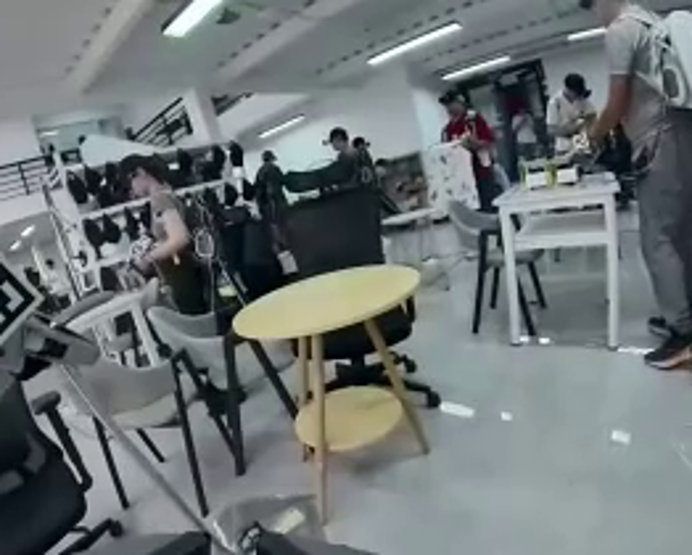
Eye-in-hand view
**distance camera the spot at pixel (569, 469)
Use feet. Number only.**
4.0

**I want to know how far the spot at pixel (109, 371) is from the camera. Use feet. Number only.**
3.5

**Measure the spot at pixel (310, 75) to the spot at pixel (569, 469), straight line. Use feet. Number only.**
18.9

